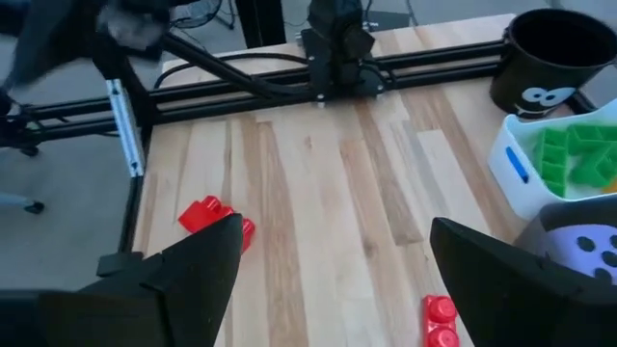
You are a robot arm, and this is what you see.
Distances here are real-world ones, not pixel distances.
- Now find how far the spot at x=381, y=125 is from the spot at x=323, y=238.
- 22.5cm
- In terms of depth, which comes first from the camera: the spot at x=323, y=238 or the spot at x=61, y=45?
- the spot at x=61, y=45
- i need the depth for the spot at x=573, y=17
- 48.4cm
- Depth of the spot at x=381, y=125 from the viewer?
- 53.5cm
